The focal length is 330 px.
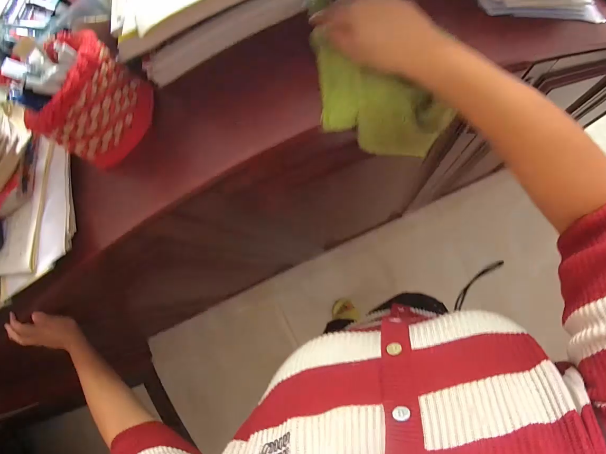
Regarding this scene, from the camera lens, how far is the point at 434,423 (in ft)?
0.584

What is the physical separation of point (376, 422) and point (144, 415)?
41.8cm

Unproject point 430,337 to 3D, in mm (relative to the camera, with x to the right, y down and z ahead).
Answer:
(107, 96, 253)

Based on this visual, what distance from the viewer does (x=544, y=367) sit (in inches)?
6.48

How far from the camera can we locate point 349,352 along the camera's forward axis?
26.6cm

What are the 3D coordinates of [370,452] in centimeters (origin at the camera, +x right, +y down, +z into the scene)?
(3.7, 14.9, 17.4)

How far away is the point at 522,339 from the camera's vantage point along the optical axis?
0.212 metres

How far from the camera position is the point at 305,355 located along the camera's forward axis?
0.937 feet

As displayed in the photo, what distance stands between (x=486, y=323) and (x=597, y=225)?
0.423 ft

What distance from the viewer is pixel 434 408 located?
0.189 m

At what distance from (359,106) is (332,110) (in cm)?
2.5

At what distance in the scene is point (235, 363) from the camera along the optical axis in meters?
1.358

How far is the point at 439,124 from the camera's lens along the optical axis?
0.322 m

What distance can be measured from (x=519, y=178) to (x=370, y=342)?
0.192m

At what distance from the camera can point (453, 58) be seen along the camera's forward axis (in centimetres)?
21.0

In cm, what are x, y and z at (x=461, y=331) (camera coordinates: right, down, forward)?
(13.3, 9.0, 24.4)
